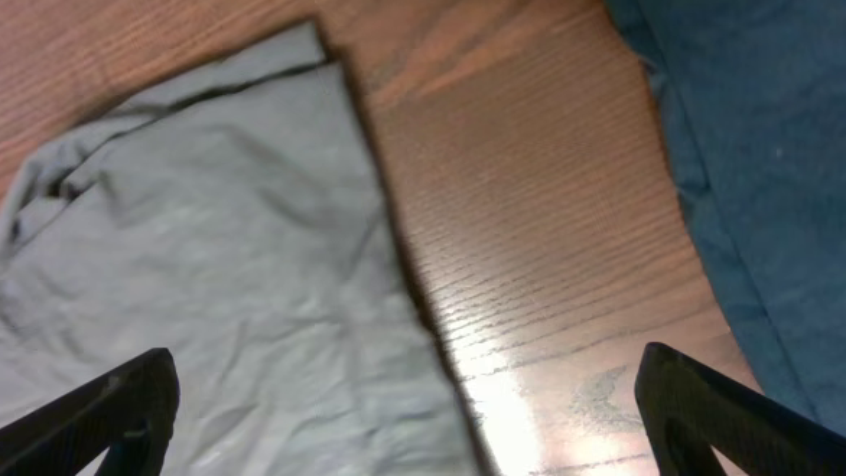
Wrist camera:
range to the grey cloth at (186, 238) from gripper tips ... 24 cm.
gripper lateral delta to the blue cloth at (745, 26) ... Right 16 cm.
the blue cloth at (745, 26) forward distance from tips along the gripper's pointing direction ... 16 cm.
